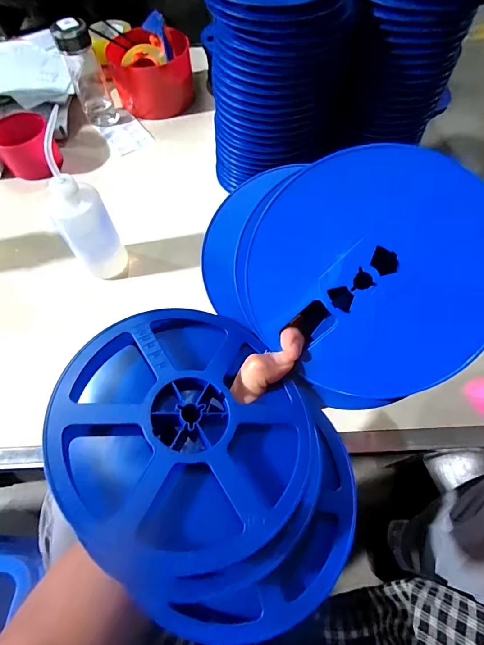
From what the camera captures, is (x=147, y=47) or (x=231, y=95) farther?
(x=147, y=47)

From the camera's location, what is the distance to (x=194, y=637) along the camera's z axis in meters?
0.208

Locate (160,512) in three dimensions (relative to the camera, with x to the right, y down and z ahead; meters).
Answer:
(-0.047, 0.110, 0.203)

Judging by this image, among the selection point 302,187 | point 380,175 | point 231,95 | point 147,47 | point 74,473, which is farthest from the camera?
point 147,47

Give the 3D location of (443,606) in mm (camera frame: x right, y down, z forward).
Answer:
(219, 309, 381)

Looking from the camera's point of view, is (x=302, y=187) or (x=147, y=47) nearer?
(x=302, y=187)

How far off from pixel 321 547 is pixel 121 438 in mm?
159

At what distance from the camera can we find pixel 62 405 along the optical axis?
0.712 feet

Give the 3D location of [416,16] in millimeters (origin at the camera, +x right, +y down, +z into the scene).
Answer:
(226, -396, 453)

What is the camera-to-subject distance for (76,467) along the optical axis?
20.1 cm

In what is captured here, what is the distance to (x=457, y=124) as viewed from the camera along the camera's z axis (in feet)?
5.949

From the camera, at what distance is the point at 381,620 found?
18.47 inches

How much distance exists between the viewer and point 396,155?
0.215 meters

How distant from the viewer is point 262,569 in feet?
0.696

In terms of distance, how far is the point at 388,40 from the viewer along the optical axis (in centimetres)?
47.1

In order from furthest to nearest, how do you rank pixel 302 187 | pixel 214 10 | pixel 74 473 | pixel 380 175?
pixel 214 10 → pixel 302 187 → pixel 380 175 → pixel 74 473

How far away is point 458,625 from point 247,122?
68.4 cm

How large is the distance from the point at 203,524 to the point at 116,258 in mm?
449

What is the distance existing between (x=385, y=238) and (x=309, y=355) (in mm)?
101

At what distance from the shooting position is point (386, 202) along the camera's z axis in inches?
8.95

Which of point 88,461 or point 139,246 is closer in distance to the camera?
point 88,461

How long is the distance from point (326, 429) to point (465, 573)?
304mm

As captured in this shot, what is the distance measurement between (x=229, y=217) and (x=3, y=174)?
623 millimetres
